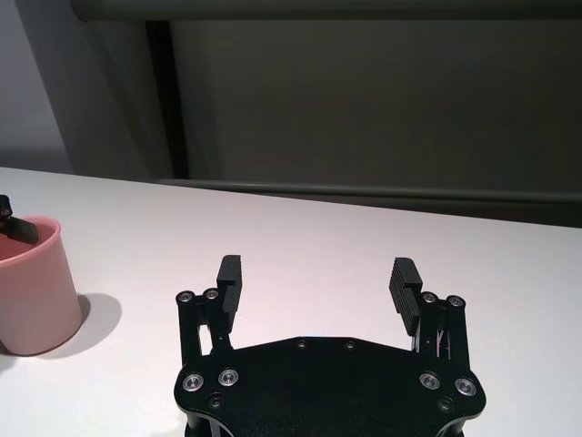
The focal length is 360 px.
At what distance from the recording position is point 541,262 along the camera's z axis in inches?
13.90

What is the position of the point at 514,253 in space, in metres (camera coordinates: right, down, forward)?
(0.228, 0.032, 0.367)

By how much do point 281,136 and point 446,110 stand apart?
0.400 m

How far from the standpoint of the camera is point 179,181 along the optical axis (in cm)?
79.9

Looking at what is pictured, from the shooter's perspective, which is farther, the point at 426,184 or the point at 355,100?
the point at 426,184

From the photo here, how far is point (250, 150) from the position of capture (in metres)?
0.941

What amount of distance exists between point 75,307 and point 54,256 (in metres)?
0.053

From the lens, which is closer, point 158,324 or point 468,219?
point 158,324

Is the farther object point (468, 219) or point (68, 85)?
point (68, 85)

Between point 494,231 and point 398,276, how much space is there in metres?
0.295

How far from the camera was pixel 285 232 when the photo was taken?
0.403 m

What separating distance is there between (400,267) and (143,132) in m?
0.824

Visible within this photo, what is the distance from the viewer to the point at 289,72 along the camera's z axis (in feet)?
2.726

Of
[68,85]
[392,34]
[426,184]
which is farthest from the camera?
[426,184]

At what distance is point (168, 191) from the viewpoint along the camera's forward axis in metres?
0.493

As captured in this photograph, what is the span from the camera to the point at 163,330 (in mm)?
280

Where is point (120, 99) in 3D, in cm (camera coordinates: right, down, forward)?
(-36.3, -25.8, 74.7)

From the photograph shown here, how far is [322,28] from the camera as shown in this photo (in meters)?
0.779

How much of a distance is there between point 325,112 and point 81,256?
0.659m

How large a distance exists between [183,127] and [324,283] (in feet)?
2.528

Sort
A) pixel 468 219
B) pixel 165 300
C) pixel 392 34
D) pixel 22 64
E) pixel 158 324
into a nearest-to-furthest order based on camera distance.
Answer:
pixel 158 324 < pixel 165 300 < pixel 468 219 < pixel 22 64 < pixel 392 34

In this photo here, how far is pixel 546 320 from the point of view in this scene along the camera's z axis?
0.940 feet

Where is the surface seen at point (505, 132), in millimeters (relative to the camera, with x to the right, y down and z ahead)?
(511, -217, 857)
